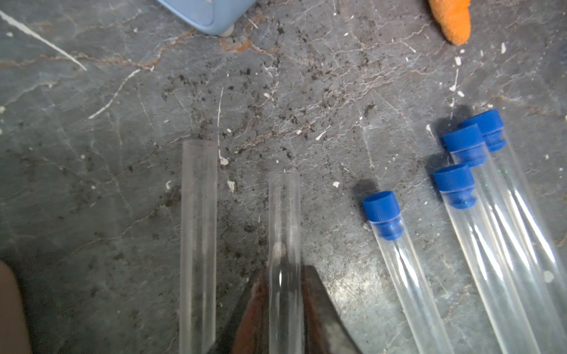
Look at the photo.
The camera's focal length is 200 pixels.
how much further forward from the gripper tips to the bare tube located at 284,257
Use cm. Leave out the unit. 0.8
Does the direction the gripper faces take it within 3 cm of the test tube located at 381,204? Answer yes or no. no
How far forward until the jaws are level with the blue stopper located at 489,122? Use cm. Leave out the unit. 4.5
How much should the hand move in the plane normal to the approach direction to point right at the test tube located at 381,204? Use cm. 4.7 to the right and 3.0 up
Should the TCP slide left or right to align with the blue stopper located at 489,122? right
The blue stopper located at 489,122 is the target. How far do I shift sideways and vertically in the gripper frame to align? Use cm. 11.3 to the right and 6.0 up
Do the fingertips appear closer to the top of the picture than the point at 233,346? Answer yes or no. yes
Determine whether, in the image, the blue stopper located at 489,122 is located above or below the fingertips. above
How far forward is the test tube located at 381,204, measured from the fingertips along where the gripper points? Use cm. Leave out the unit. 1.6
